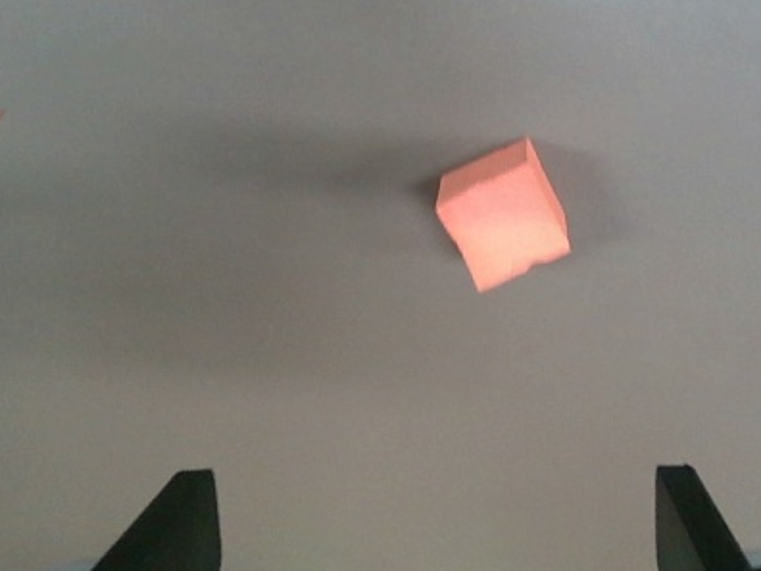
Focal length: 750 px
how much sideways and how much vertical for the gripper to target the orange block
Right 1.9 centimeters, up 3.0 centimeters.
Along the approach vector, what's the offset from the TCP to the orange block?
Roughly 27.7 centimeters.
